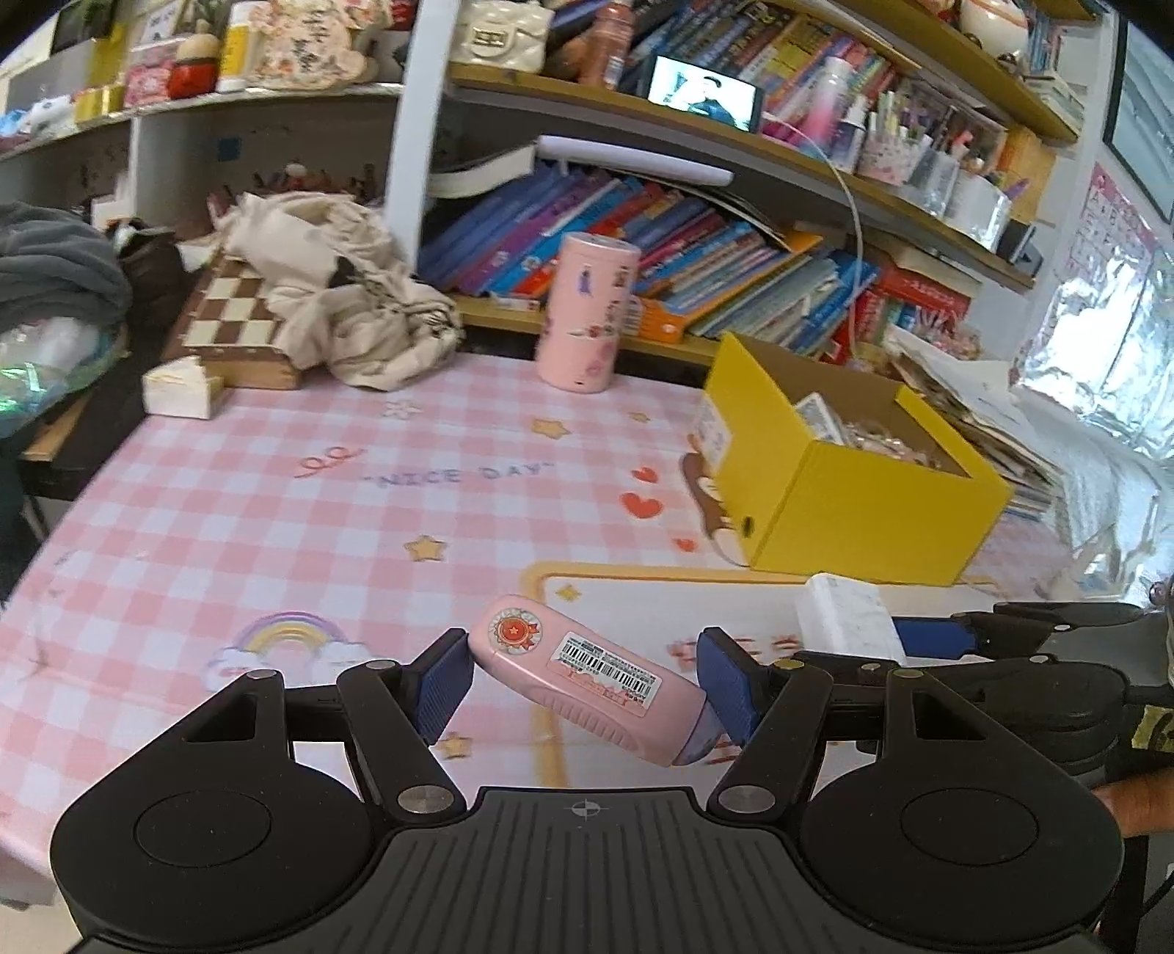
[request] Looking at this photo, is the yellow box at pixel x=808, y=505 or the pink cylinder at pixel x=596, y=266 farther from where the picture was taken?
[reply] the pink cylinder
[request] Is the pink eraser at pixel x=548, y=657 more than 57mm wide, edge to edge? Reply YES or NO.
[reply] NO
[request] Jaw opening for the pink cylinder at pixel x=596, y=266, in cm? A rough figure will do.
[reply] 8cm
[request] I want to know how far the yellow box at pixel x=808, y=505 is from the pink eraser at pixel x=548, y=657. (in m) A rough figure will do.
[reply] 0.29m
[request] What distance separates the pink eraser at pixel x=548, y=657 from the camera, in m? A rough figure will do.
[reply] 0.14m
